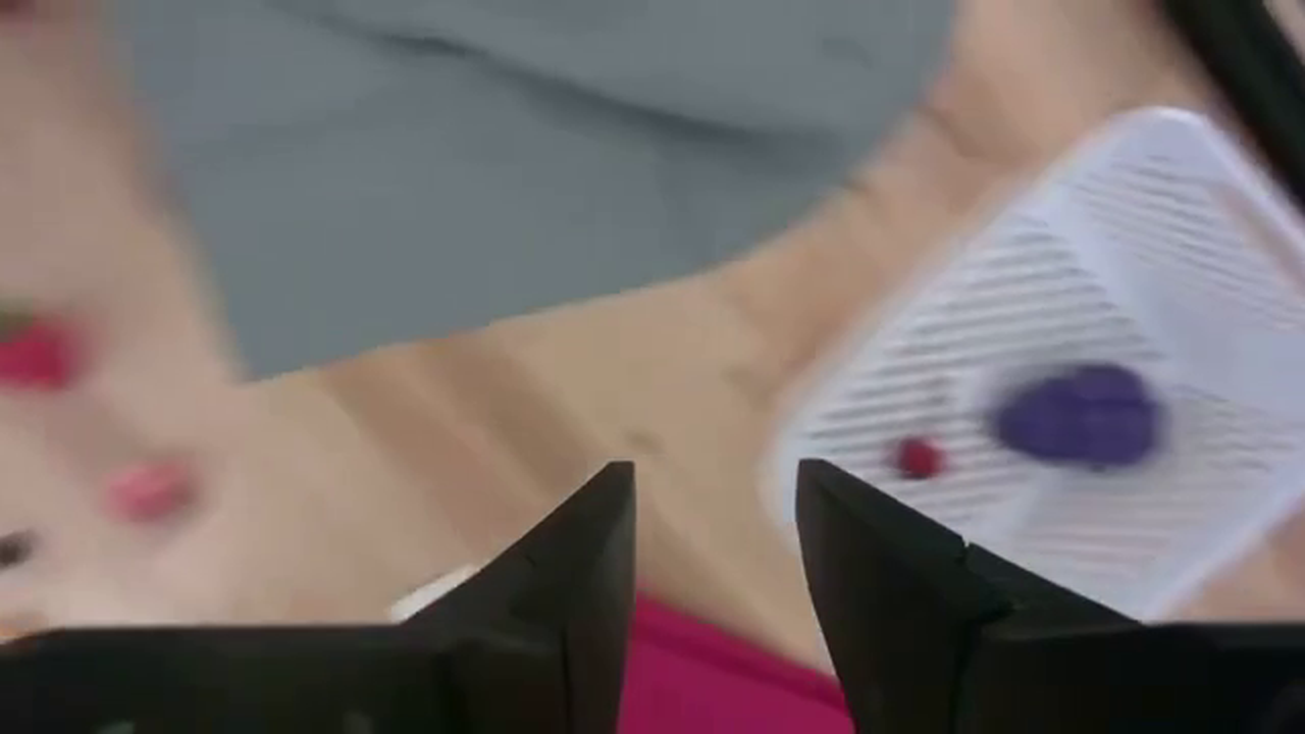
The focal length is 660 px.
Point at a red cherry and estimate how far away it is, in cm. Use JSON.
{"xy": [922, 459], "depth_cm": 31.6}
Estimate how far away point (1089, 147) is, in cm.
22.3
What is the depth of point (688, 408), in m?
0.322
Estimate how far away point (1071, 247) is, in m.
0.300
